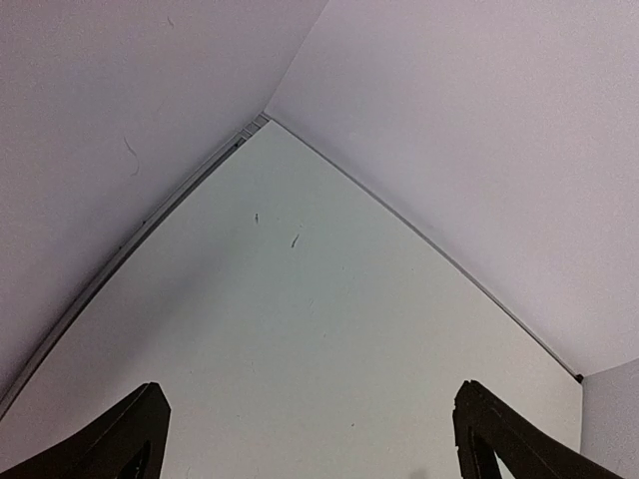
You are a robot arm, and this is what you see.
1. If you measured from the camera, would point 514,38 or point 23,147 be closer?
point 23,147
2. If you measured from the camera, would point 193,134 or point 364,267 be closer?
point 193,134
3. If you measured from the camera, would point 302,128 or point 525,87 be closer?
point 525,87
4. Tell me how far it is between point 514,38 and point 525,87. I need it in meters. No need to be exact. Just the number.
0.07
